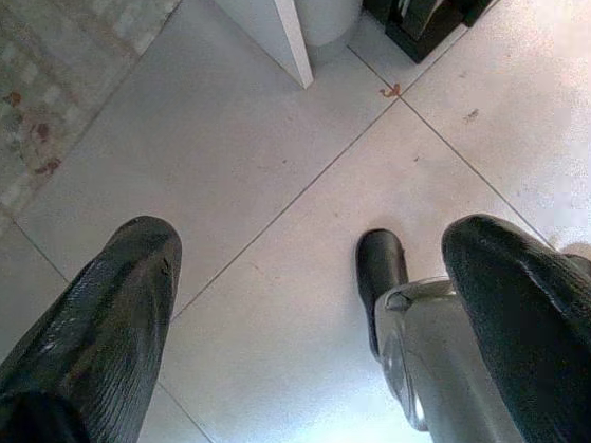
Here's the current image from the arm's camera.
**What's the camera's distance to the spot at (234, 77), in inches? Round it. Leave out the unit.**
26

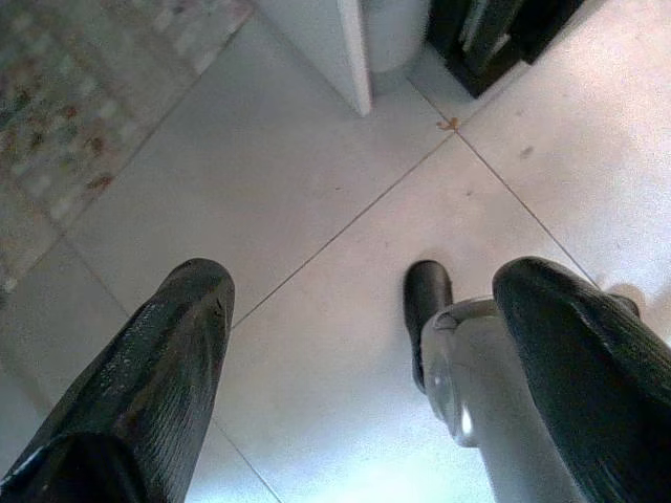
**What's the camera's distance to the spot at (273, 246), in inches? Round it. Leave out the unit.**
26

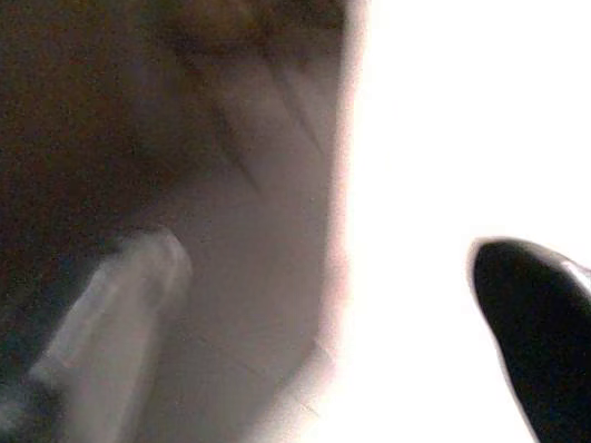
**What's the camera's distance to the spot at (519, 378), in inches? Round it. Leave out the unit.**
3

